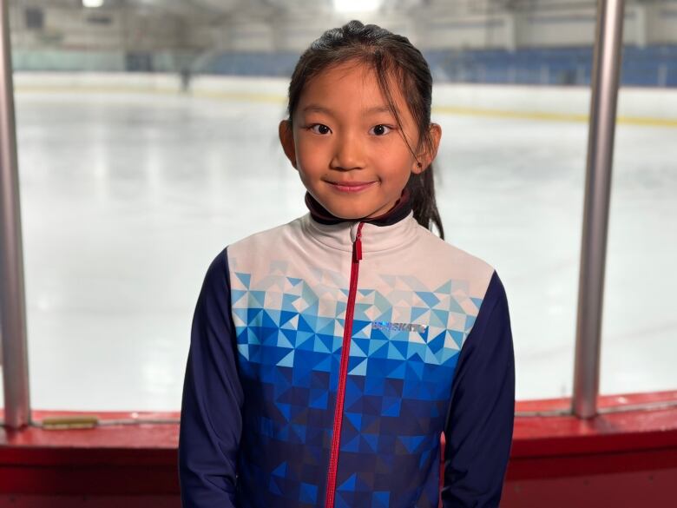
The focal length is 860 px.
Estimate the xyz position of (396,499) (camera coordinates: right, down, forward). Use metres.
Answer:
(0.06, 0.26, 0.90)

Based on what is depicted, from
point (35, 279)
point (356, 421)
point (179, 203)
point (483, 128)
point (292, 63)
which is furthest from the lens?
point (292, 63)

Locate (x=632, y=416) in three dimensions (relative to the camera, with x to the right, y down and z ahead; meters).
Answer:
(0.57, 0.31, 1.67)

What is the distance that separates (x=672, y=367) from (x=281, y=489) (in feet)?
5.74

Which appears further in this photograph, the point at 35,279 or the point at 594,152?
the point at 35,279

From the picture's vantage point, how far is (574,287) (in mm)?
3205

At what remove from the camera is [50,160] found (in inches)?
236

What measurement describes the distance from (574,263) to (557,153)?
3356 mm

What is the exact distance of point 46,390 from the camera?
213cm

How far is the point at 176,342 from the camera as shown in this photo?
2539mm

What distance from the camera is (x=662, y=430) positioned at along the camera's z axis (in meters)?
1.60

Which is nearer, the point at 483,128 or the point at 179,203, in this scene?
the point at 179,203

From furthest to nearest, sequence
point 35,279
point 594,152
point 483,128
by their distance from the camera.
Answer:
point 483,128
point 35,279
point 594,152

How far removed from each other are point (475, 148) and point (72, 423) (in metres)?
5.79

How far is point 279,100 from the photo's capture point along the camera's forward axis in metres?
10.8

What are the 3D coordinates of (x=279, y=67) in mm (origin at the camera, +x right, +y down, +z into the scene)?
(-724, -2306, 10672)

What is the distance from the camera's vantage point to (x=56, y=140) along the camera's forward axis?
691 centimetres

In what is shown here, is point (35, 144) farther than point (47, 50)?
No

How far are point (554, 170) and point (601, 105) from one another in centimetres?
449

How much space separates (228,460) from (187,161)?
5453 mm

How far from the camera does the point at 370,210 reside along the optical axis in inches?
33.6

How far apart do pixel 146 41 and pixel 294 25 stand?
3.09m

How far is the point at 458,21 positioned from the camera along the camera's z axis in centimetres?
1089
